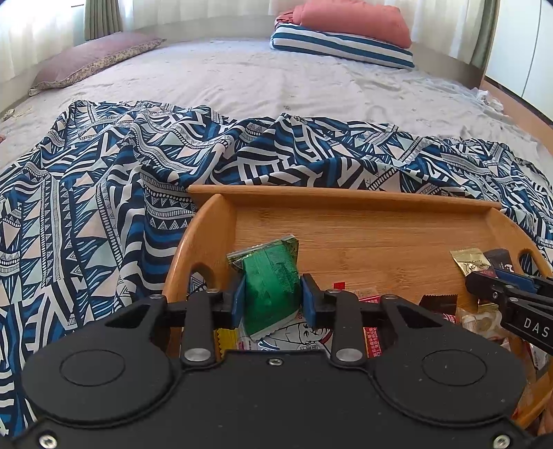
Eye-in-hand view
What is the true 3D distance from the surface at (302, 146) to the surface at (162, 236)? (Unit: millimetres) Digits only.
202
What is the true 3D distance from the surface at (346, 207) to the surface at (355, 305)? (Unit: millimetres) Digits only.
147
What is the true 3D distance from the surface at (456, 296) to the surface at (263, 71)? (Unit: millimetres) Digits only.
641
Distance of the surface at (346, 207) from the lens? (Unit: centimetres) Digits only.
22.4
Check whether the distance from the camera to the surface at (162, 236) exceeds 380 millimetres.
no
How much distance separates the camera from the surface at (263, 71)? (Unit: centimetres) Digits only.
59.1
